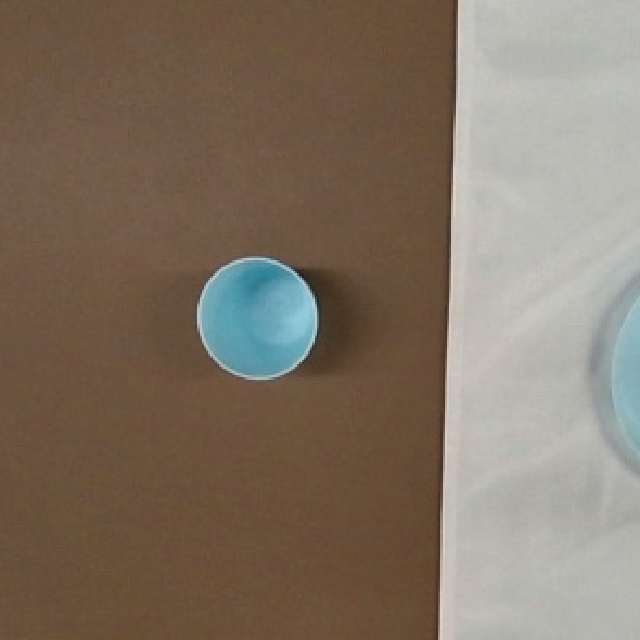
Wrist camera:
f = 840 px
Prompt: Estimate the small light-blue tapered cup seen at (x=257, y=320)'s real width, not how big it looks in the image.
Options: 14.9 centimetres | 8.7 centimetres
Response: 8.7 centimetres

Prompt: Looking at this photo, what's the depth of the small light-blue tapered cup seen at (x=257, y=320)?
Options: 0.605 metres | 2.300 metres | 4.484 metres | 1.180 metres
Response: 0.605 metres

